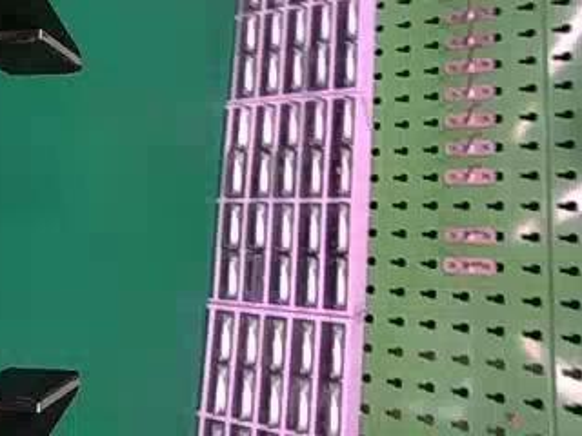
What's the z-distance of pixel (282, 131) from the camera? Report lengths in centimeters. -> 62.1 cm
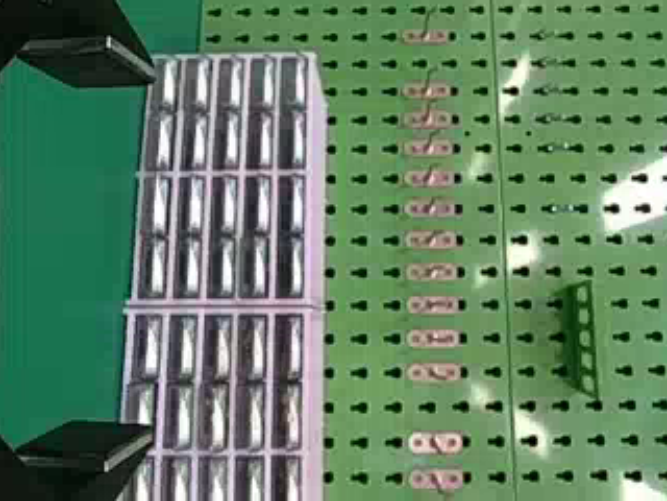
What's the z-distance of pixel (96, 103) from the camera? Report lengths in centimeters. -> 51.3 cm
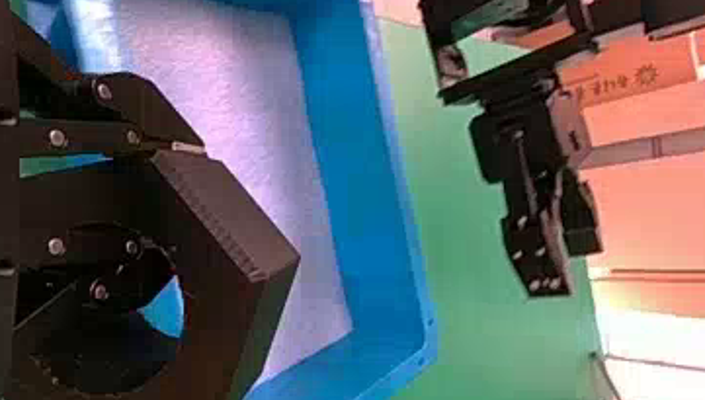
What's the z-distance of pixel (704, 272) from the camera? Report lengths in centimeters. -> 194.0 cm
